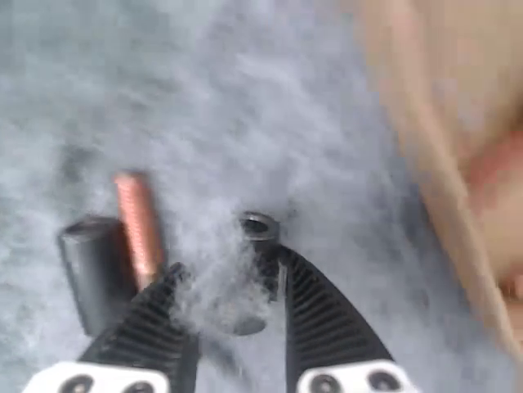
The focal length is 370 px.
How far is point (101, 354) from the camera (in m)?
0.08
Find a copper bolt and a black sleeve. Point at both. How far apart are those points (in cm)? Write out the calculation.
Copper bolt: at (137, 228), depth ≈ 11.8 cm
Black sleeve: at (259, 228), depth ≈ 11.8 cm
Gap in the image plane ≈ 3.9 cm
Depth gap = 11.8 - 11.8 = 0.0 cm
Distance = sqrt(gap in the image plane^2 + depth gap^2) = sqrt(3.9^2 + 0.0^2) = 3.9 cm
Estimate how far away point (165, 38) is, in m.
0.11
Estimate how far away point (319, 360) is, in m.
0.09
